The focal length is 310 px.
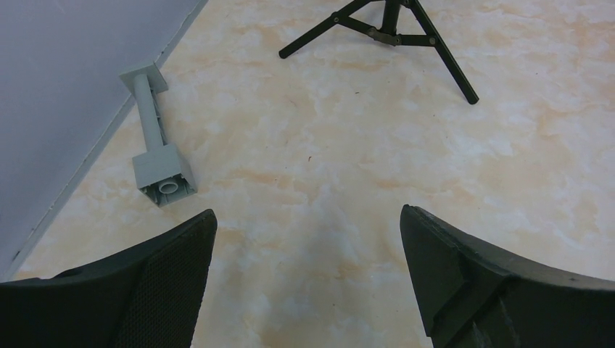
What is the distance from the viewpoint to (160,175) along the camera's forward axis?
22.2 centimetres

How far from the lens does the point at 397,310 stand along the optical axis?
7.72 inches

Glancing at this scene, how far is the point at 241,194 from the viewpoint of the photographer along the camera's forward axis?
0.244 metres

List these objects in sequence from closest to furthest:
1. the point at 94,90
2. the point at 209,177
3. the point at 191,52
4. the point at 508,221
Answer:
the point at 508,221 < the point at 209,177 < the point at 94,90 < the point at 191,52

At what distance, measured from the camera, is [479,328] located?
78 millimetres

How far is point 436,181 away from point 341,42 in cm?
18.1

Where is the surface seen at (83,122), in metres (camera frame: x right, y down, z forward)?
(-0.215, -0.048, 0.290)

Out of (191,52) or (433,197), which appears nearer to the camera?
(433,197)

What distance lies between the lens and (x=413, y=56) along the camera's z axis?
311 mm

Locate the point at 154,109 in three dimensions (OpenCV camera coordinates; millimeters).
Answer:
(-134, -55, 264)

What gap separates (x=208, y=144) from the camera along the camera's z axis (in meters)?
0.271

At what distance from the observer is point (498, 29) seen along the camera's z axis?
32.5cm

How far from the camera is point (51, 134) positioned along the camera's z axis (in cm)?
27.1

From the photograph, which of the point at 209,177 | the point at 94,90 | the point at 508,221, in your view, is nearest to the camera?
the point at 508,221

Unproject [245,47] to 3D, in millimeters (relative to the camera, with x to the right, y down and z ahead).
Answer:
(-72, -135, 333)

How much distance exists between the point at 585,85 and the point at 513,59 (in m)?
0.064

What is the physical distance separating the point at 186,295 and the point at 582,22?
0.438 m

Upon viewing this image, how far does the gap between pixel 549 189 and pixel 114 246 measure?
1.064 feet

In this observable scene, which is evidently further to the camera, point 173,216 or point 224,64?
point 224,64

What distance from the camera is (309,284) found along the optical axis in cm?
20.7

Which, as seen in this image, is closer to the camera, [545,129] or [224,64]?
[545,129]

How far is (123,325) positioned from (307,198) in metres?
0.172

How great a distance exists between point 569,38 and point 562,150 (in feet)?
0.484
